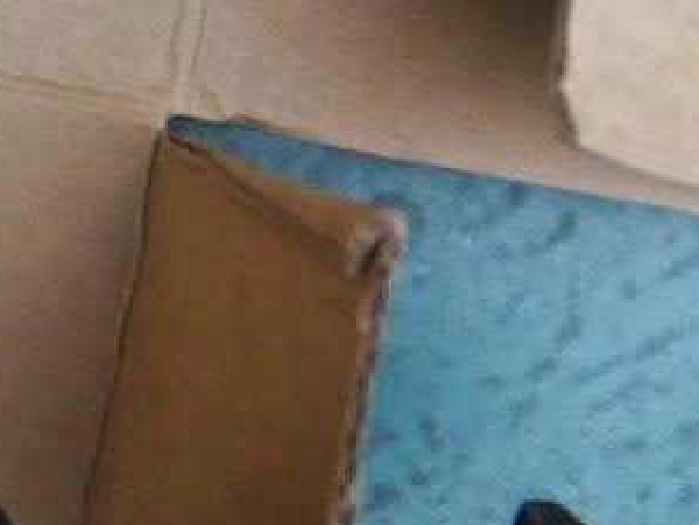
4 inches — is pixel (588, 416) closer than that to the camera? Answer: no
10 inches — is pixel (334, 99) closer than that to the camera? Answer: yes
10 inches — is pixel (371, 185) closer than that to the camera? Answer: yes
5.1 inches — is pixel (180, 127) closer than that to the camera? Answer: no
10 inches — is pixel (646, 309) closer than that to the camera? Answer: yes
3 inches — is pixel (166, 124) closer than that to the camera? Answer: no
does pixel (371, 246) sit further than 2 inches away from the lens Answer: yes
